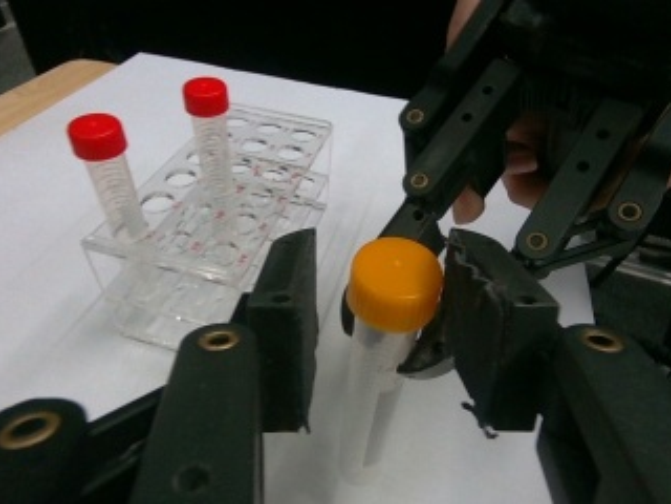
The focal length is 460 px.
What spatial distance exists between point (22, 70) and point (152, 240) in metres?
2.225

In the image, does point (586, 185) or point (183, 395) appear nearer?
point (183, 395)

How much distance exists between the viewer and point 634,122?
12.0 cm

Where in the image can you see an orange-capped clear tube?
(397, 284)

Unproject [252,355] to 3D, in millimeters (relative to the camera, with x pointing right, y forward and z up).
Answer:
(-12, 66, -15)

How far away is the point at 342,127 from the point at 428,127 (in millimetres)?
321

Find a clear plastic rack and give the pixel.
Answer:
(210, 242)

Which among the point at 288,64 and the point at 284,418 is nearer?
the point at 284,418

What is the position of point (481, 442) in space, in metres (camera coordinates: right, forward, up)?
(0.073, 0.228, -0.096)

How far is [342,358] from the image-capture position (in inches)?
10.22

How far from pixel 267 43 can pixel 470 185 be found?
96.5 centimetres

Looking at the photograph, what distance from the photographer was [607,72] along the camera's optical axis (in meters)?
0.124

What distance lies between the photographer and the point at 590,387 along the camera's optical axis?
59 mm

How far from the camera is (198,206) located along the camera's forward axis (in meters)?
0.240

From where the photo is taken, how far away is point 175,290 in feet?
0.774

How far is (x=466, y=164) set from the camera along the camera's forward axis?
0.465 feet

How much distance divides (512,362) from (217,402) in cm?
4.6

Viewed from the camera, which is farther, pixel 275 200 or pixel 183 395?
pixel 275 200

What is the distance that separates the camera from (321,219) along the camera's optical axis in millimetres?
347
